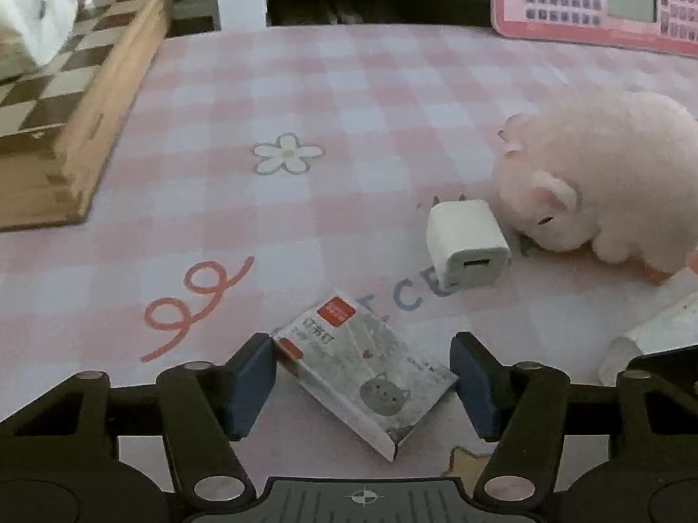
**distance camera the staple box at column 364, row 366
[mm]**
Roughly 141 mm from the viewpoint.

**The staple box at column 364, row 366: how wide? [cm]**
Maybe 3.2 cm.

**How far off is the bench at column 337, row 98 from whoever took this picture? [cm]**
It's roughly 31.1 cm from the lens.

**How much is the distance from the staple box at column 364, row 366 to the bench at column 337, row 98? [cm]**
It comes to 21.0 cm.

